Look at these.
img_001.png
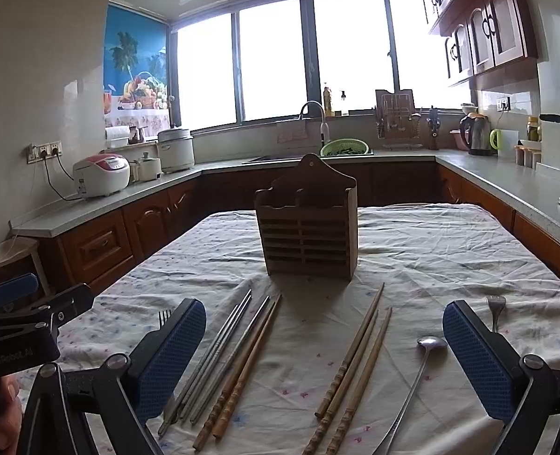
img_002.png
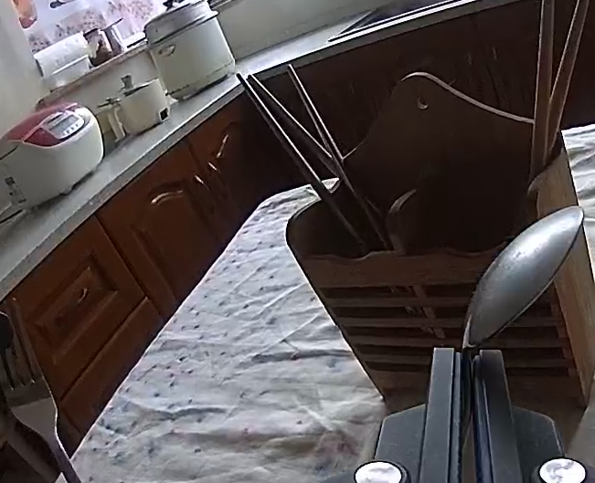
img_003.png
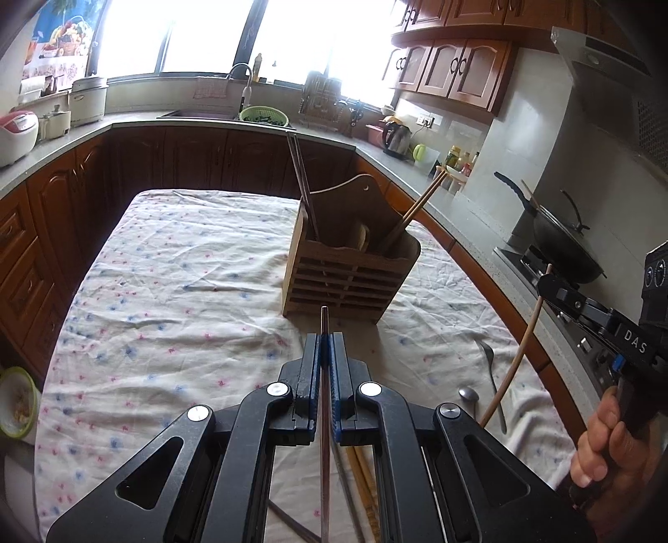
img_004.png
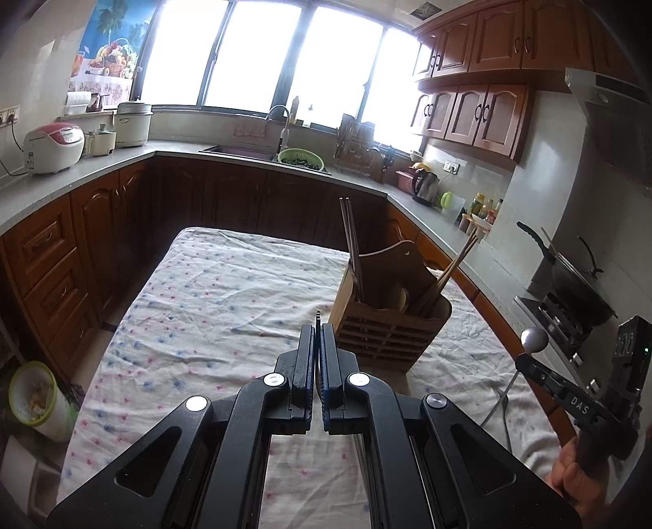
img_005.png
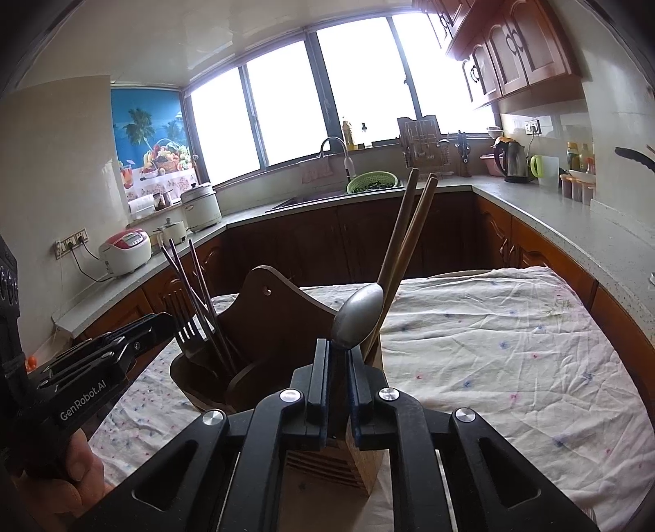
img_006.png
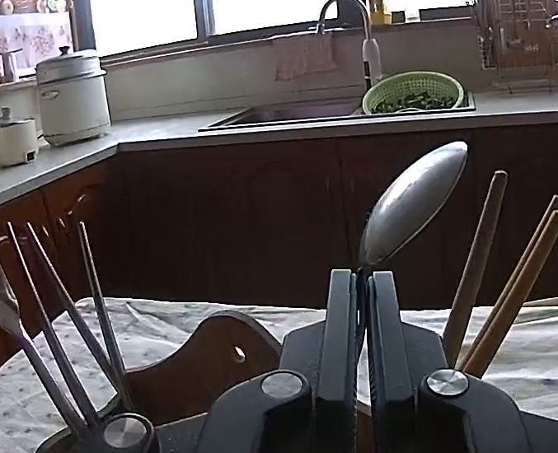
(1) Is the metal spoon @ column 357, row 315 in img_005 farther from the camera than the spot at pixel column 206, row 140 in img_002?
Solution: Nope
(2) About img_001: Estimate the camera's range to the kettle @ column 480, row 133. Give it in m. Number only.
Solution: 1.264
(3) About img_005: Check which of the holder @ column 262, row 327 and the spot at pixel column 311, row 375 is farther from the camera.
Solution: holder @ column 262, row 327
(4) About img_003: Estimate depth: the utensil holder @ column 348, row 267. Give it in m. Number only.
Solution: 0.297
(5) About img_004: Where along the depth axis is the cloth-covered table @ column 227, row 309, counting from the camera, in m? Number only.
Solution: 0.383
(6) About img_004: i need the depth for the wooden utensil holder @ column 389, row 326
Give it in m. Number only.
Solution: 0.305
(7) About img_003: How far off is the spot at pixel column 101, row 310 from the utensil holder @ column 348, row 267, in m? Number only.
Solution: 0.322
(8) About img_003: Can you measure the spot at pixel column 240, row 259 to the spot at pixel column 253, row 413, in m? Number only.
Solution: 0.349
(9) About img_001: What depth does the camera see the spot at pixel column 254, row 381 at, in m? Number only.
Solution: 0.259
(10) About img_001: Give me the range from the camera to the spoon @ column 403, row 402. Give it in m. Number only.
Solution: 0.201
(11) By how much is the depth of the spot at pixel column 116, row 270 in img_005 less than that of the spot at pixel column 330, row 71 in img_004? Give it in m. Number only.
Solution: 0.663
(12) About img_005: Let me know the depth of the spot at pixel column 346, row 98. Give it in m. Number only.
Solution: 1.580
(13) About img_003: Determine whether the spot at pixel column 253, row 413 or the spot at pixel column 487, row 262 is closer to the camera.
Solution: spot at pixel column 253, row 413
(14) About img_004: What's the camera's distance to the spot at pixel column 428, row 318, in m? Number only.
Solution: 0.331
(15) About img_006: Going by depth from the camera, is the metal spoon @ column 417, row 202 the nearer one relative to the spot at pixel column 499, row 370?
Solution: Yep
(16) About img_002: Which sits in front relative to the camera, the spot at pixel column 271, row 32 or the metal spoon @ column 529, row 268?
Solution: metal spoon @ column 529, row 268
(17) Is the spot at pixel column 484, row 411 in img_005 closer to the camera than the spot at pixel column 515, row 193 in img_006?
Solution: Yep
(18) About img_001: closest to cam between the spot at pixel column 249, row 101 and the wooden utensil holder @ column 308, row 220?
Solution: wooden utensil holder @ column 308, row 220
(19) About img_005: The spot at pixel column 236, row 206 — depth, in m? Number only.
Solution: 2.043
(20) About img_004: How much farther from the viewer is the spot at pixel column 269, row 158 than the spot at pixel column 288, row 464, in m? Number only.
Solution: 1.360
